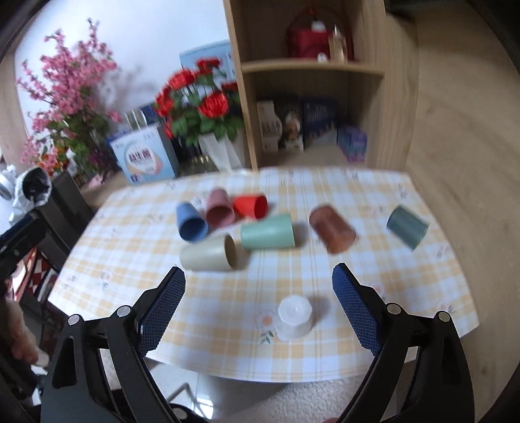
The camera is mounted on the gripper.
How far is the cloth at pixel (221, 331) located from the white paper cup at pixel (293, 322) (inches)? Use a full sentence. The straight-line distance between the cloth at pixel (221, 331) and the white paper cup at pixel (293, 322) is 5.5 inches.
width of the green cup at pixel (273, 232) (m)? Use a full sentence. The green cup at pixel (273, 232) has a width of 0.060 metres.
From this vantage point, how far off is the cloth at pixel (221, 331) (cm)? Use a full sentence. Along the camera's viewing axis, the cloth at pixel (221, 331) is 30.9 centimetres out.
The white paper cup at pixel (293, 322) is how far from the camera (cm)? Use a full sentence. Relative to the camera, the white paper cup at pixel (293, 322) sits at a depth of 24.7 centimetres.
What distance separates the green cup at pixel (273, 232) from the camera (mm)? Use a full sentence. The green cup at pixel (273, 232) lies at roughly 389 millimetres from the camera.
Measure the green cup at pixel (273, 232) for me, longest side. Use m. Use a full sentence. The length of the green cup at pixel (273, 232) is about 0.105 metres.
